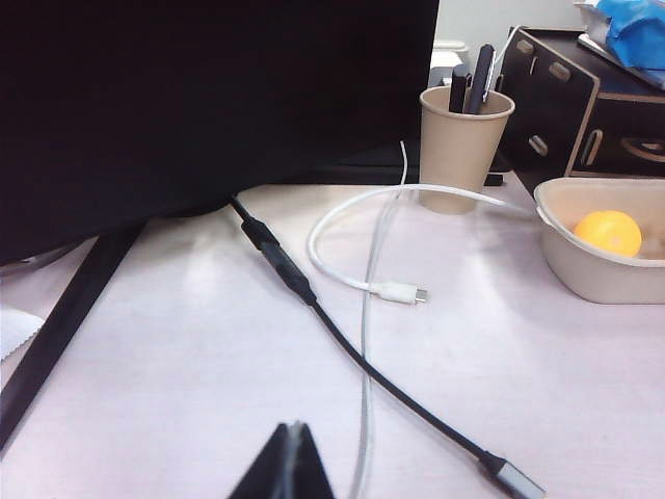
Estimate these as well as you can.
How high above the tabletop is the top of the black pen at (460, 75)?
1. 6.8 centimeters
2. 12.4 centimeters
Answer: 2. 12.4 centimeters
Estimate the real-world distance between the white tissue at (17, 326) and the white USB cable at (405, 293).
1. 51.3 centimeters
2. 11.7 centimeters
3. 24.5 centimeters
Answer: 3. 24.5 centimeters
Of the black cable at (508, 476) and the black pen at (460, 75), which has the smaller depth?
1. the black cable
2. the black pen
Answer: 1. the black cable
